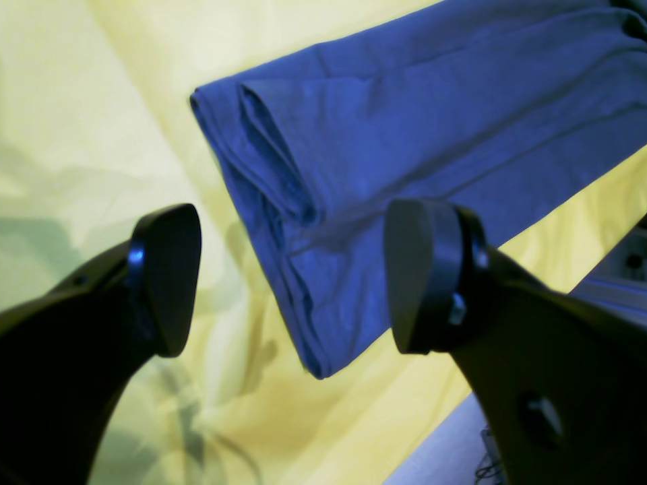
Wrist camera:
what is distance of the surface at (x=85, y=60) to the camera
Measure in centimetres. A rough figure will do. 14 centimeters.
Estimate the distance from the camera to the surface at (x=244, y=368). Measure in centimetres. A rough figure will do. 19 centimeters.
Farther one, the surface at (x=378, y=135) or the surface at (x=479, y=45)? The surface at (x=479, y=45).
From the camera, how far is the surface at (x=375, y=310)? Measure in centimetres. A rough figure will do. 22 centimeters.
